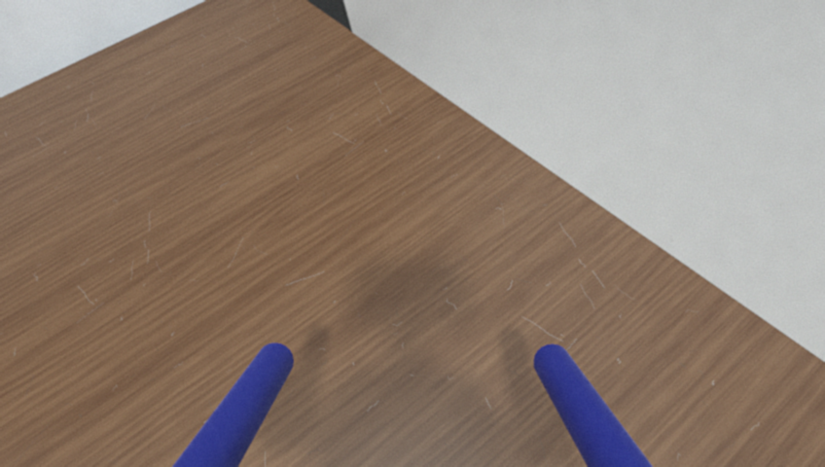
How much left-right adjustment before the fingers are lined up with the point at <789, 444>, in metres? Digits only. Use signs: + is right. 0.149
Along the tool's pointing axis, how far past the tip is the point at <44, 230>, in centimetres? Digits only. 16.2
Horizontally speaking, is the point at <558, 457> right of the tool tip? Yes
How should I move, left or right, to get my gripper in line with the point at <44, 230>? left
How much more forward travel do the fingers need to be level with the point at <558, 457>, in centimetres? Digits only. 2.2
